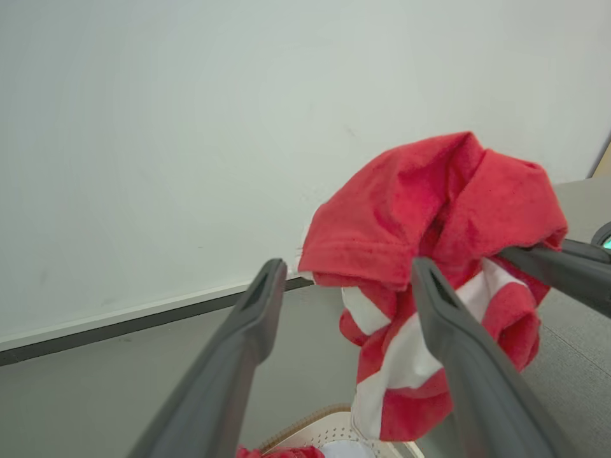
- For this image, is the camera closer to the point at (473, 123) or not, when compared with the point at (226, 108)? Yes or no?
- no
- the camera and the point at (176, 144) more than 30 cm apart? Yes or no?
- yes
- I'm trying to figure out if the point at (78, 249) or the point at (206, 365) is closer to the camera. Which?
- the point at (206, 365)
